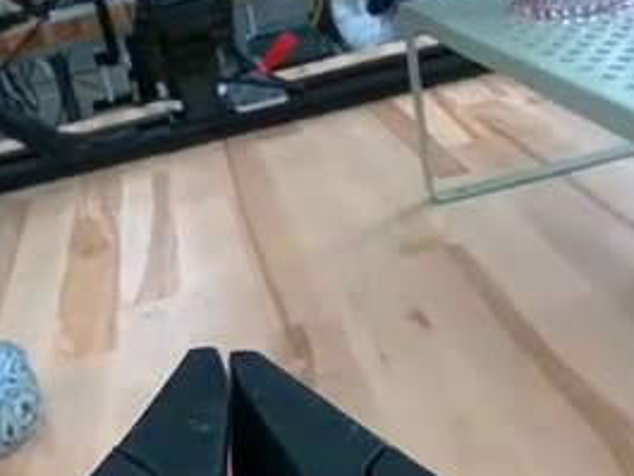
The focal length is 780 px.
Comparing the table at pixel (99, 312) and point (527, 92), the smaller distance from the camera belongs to the table at pixel (99, 312).
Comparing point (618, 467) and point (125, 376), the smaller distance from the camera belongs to point (618, 467).
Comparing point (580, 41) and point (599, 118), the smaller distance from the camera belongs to point (599, 118).
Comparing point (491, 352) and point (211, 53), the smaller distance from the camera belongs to point (491, 352).
